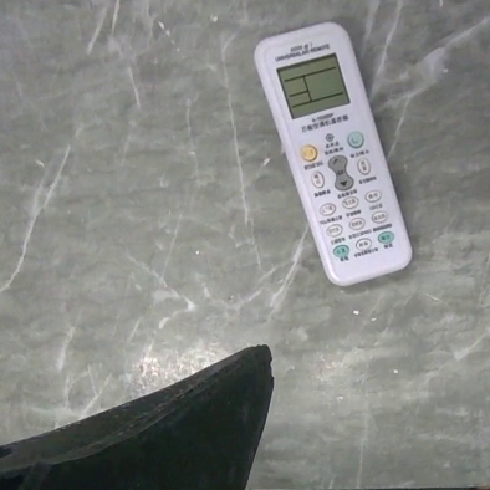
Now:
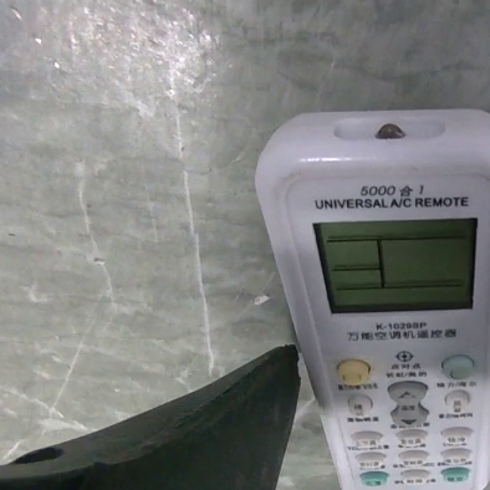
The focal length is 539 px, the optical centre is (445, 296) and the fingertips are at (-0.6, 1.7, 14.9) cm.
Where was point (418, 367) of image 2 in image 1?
[337, 144]
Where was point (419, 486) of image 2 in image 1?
[371, 258]
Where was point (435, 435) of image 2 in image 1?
[363, 201]
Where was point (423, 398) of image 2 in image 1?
[347, 168]
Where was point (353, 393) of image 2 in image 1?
[312, 171]
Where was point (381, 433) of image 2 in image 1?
[334, 204]
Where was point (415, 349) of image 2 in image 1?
[333, 131]
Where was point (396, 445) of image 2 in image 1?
[345, 215]
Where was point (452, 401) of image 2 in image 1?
[361, 167]
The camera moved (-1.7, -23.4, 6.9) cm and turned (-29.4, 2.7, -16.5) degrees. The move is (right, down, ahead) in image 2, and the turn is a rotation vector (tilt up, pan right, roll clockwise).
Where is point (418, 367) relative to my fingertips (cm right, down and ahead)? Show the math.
Same point in image 1: (337, 144)
Lens distortion: small
With the camera's turn undone = (337, 144) rotated by (29.4, -2.7, 16.5) degrees = (381, -291)
Shift in y = -291 - 367 = -658 px
Pixels from centre = -291 - 296 = -587 px
Depth = (focal length * move down - pixels from centre * move ahead) / shift = (539 * (-23.4) - (-587) * 6.9) / (-658) = (-12612.6 - (-4050.3)) / (-658) = -8562.3 / (-658) = 13.0 cm
Right of the camera = (x - centre x) * depth / focal length = (418 - 445) * 13.0 / 539 = -0.7 cm
Down from the camera = (y - centre y) * depth / focal length = (367 - 296) * 13.0 / 539 = 1.7 cm
From the fingertips = (right, down, depth) - fingertips = (-0.7, 1.7, 13.0) - (-0.6, 1.7, 14.9) = (-0.1, 0.0, -1.9) cm
If I closed now, would that point be between the fingertips? maybe
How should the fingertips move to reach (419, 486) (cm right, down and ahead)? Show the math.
Same point in image 1: (371, 258)
Lens distortion: small
With the camera's turn undone = (371, 258) rotated by (29.4, -2.7, 16.5) degrees = (390, -88)
Shift in y = -88 - 486 = -574 px
Pixels from centre = -88 - 296 = -384 px
Depth = (focal length * move down - pixels from centre * move ahead) / shift = (539 * (-23.4) - (-384) * 6.9) / (-574) = (-12612.6 - (-2649.6)) / (-574) = -9963 / (-574) = 17.4 cm
Right of the camera = (x - centre x) * depth / focal length = (419 - 445) * 17.4 / 539 = -0.8 cm
Down from the camera = (y - centre y) * depth / focal length = (486 - 296) * 17.4 / 539 = 6.1 cm
From the fingertips = (right, down, depth) - fingertips = (-0.8, 6.1, 17.4) - (-0.6, 1.7, 14.9) = (-0.2, 4.4, 2.5) cm
If I closed now, would that point be between the fingertips? no
